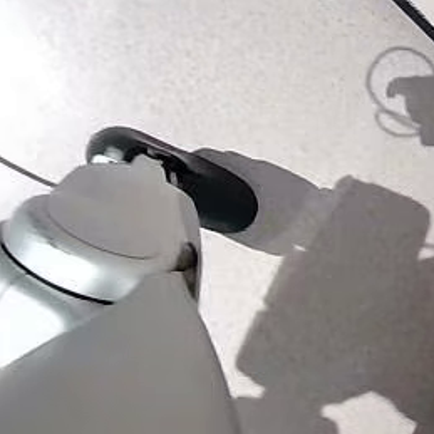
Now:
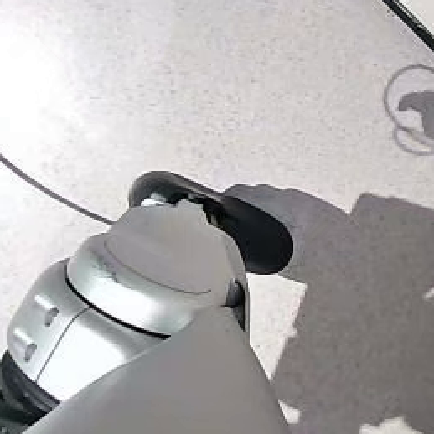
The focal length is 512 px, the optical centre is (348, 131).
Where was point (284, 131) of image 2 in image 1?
[247, 88]
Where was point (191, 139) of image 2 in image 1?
[149, 96]
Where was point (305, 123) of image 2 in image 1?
[269, 79]
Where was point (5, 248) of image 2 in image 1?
out of view
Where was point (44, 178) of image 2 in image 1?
out of view
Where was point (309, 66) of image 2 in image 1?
[271, 20]
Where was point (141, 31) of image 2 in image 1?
out of view
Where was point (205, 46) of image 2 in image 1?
out of view
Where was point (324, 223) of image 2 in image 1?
[290, 181]
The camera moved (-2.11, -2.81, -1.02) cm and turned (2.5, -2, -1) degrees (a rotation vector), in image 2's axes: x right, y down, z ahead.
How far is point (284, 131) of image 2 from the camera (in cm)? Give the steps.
In image 1: (247, 88)
Lens distortion: small
Corrected for the turn = (247, 88) rotated by (-2.5, 2, 1) degrees = (266, 109)
Parallax in y = 109 - 131 = -22 px
Pixels from centre = 109 - 131 = -22 px
Depth = (focal length * move down - pixels from centre * move ahead) / parallax = (512 * (-2.81) - (-22) * (-1.02)) / (-22) = (-1438.72 - 22.44) / (-22) = -1461.16 / (-22) = 66.4 cm
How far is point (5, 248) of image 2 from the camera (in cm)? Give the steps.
In image 1: out of view, so can't triangulate
Estimated depth: about 56.2 cm
